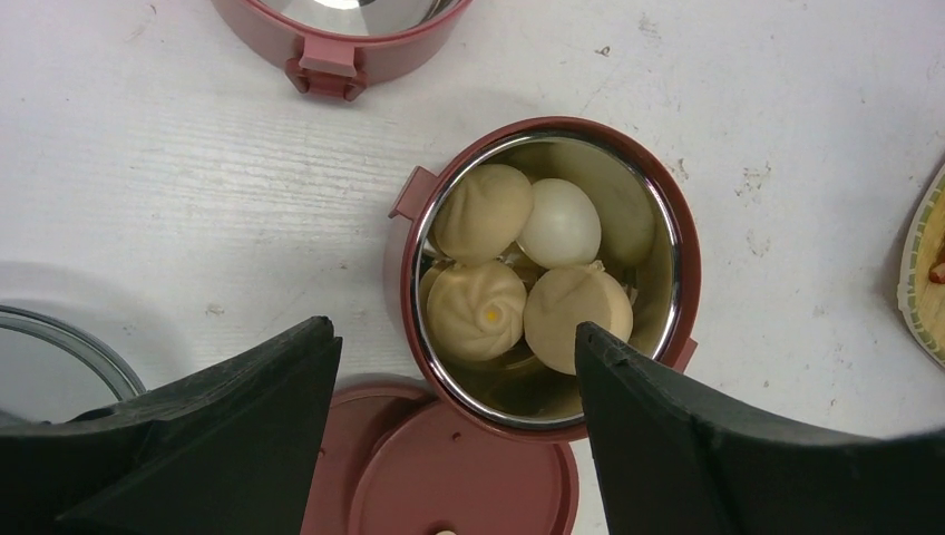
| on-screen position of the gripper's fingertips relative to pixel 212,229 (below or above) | Below |
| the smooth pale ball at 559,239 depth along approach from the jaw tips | 0.099 metres |
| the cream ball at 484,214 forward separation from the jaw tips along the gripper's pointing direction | 0.090 metres |
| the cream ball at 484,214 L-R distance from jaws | Right 0.011 metres |
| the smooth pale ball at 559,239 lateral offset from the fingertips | Right 0.053 metres |
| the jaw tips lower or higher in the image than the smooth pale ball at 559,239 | Lower |
